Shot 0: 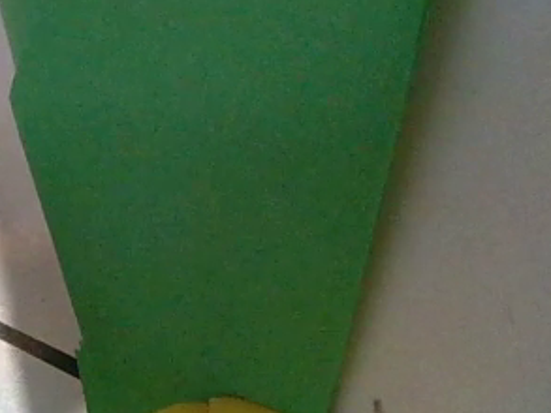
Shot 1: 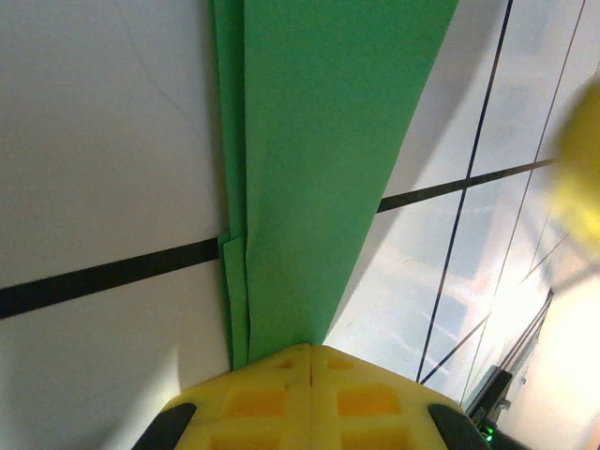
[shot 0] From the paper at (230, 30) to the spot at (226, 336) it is 3.7 cm.
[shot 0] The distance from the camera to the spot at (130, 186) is 9.2 cm.
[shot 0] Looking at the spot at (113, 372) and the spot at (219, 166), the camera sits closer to the spot at (219, 166).
